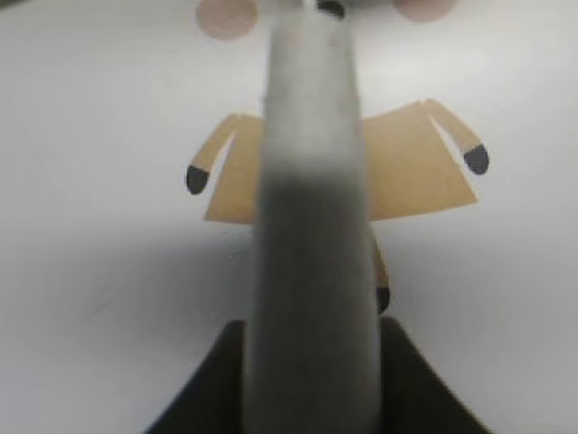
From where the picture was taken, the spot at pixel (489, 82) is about 5.9 in away.
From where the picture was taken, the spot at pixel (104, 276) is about 6.6 in away.
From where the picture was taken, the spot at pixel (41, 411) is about 6.9 in away.
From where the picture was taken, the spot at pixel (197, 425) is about 3.4 in away.
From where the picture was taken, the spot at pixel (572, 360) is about 6.2 in away.
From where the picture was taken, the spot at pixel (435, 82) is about 6.0 in away.
